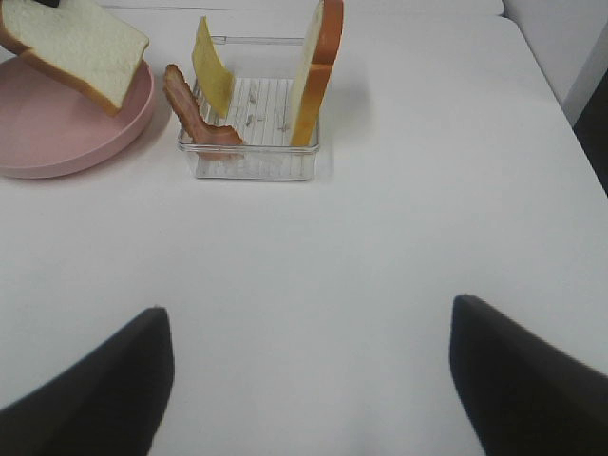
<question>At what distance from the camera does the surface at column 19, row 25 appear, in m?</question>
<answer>0.441m</answer>
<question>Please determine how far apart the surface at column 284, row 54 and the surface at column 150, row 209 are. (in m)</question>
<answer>0.246m</answer>
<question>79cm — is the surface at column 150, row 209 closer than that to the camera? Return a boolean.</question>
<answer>True</answer>
